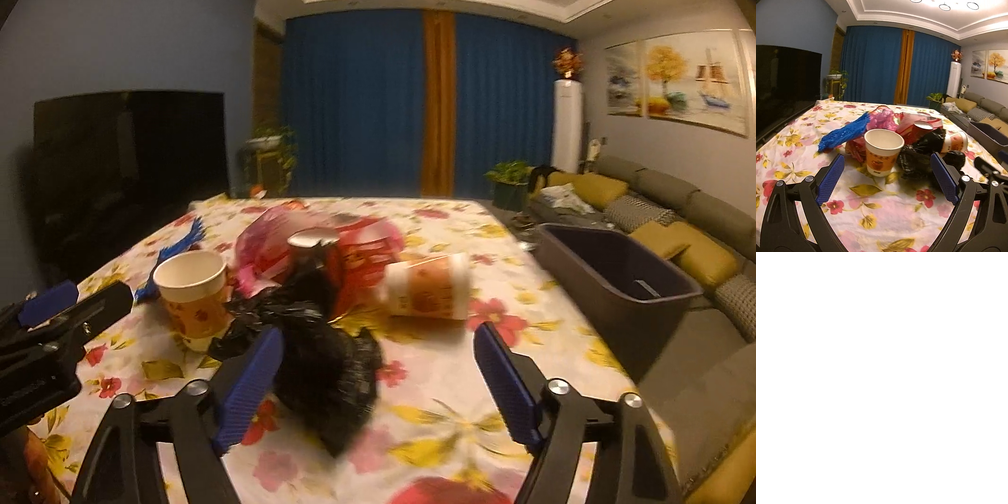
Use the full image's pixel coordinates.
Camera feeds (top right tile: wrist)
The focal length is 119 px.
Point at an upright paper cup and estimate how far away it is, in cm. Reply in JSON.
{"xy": [884, 151], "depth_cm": 18.5}
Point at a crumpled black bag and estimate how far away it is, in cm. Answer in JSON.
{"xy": [919, 155], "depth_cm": 21.0}
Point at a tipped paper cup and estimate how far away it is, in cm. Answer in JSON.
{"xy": [955, 143], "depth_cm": 28.9}
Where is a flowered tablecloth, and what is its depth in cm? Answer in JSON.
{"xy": [869, 217], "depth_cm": 13.6}
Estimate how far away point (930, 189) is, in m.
0.197
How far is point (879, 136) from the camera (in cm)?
23.5
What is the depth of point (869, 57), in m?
2.888
